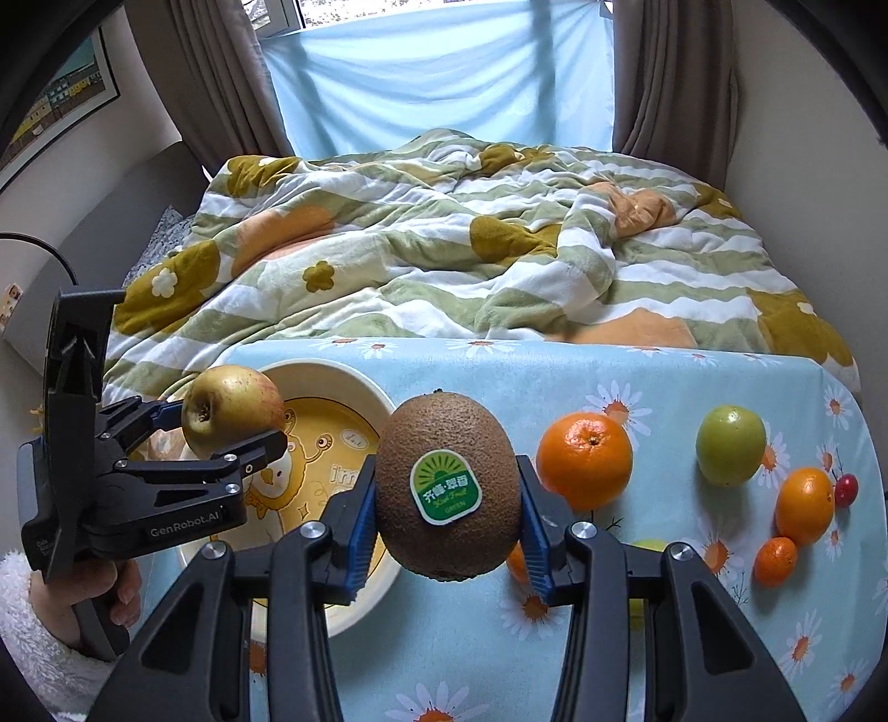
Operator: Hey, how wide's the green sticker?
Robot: The width across the green sticker works out to 1.8cm.
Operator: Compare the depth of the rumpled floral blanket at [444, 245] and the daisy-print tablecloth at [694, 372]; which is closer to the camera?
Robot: Looking at the rumpled floral blanket and the daisy-print tablecloth, the camera sits closer to the daisy-print tablecloth.
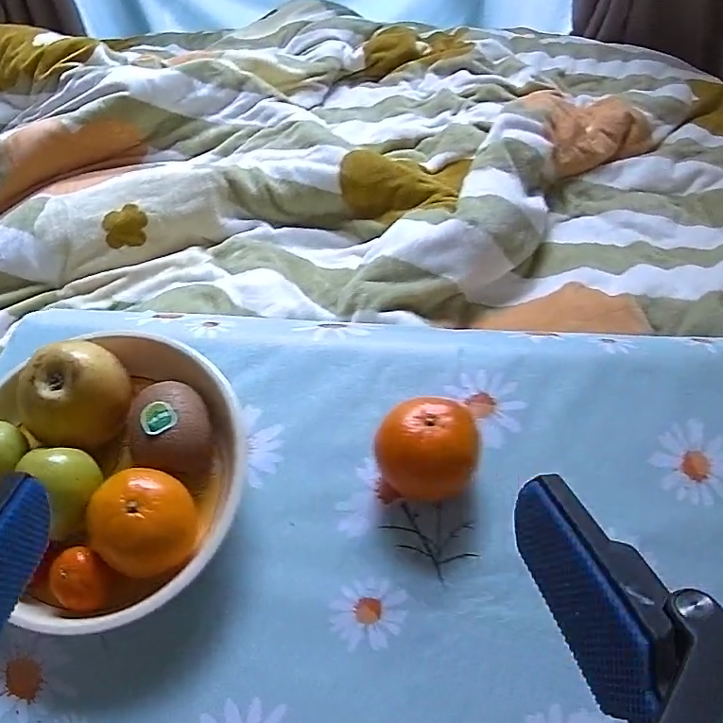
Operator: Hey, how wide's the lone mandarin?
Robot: The width across the lone mandarin works out to 5.5cm.
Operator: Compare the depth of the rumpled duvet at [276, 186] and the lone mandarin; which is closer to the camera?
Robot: Looking at the rumpled duvet and the lone mandarin, the camera sits closer to the lone mandarin.
